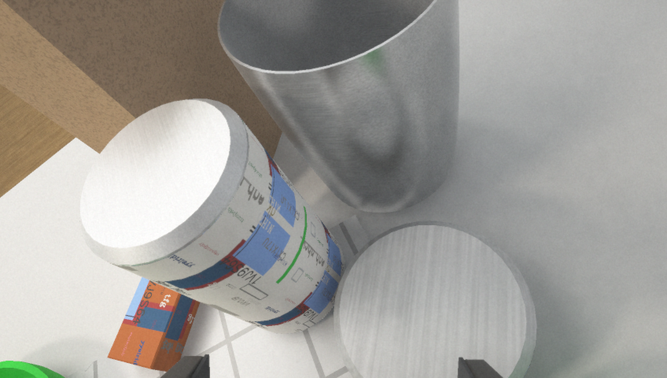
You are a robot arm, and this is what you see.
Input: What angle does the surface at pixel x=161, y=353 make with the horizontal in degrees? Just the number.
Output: 89
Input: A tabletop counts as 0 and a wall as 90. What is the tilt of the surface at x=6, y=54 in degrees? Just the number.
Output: 90
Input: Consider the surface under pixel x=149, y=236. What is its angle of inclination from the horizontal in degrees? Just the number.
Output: 0
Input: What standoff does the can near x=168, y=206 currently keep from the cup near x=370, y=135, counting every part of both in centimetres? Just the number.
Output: 1.6
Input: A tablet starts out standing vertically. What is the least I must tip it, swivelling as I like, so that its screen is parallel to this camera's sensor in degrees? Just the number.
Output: 55
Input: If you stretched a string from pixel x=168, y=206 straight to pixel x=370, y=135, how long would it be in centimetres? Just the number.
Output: 8.3
